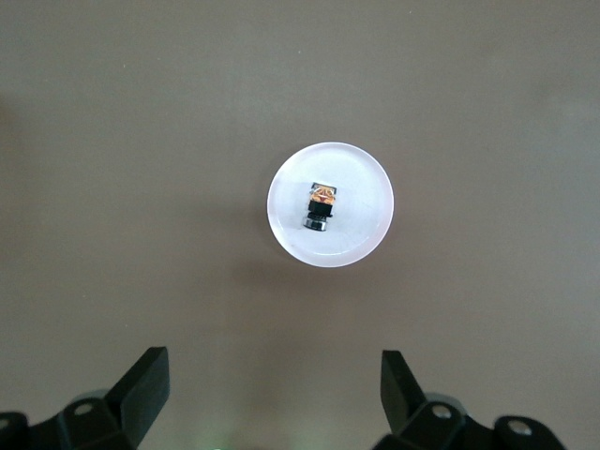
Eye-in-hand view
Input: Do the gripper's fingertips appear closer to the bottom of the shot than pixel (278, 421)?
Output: no
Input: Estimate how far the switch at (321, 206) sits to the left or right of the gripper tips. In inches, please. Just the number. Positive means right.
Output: +1.6
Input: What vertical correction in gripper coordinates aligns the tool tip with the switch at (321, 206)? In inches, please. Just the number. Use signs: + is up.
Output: +1.8
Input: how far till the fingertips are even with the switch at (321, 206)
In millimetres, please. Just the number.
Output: 364
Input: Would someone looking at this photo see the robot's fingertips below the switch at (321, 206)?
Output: yes
